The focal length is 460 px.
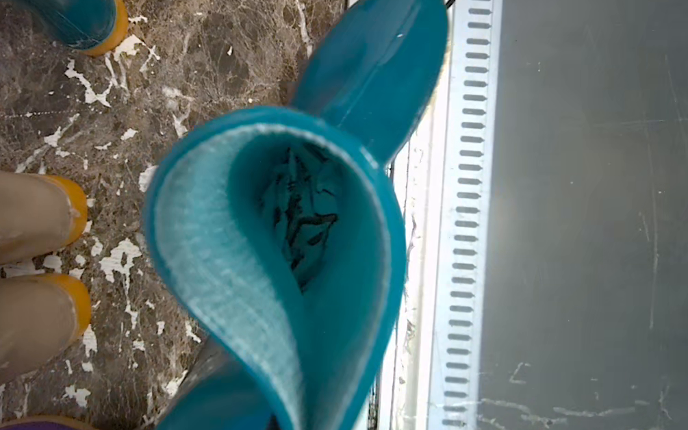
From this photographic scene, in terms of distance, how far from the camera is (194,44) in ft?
1.231

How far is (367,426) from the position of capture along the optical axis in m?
0.405

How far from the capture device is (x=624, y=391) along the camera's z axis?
16.39 inches

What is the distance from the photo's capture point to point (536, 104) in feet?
1.297

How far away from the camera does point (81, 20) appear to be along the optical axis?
1.015 feet

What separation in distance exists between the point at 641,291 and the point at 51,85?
0.526 m

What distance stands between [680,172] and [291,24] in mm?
345

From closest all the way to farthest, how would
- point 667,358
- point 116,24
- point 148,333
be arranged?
point 116,24
point 148,333
point 667,358

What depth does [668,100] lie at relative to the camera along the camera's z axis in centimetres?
40.1

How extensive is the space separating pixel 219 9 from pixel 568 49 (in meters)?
0.298

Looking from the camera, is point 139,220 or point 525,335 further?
point 525,335

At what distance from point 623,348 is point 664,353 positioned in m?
0.033

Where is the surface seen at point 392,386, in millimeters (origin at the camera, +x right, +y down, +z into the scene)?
(38, 132, 405)

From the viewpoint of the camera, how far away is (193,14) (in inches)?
14.70

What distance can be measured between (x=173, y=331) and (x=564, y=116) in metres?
0.372

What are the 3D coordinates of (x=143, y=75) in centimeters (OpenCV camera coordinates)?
(-17.5, -11.3, 37.4)

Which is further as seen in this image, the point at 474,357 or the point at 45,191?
the point at 474,357

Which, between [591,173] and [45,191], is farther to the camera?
[591,173]

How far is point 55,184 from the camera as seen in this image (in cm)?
34.4

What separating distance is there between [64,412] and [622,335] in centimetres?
47.3

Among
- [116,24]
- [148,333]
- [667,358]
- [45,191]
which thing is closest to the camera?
[45,191]

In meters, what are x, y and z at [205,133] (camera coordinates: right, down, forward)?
(-0.020, -0.011, 0.064)

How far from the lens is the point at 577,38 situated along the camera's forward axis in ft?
1.291
